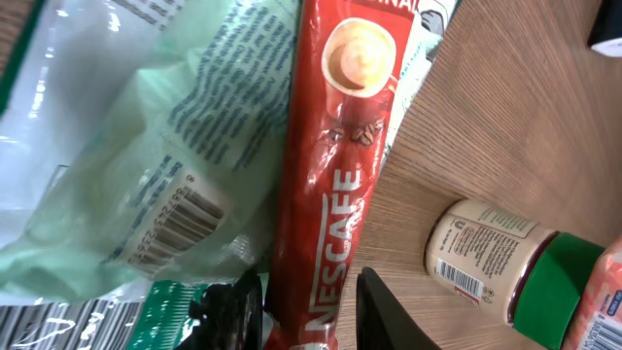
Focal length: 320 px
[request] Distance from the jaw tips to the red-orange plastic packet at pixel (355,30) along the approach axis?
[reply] 1.1 centimeters
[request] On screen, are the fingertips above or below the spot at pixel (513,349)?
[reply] above
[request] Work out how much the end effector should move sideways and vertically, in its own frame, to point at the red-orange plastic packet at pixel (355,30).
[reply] 1.1 centimeters to the right, 7.0 centimeters up
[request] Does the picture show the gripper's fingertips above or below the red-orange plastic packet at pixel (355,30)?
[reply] below
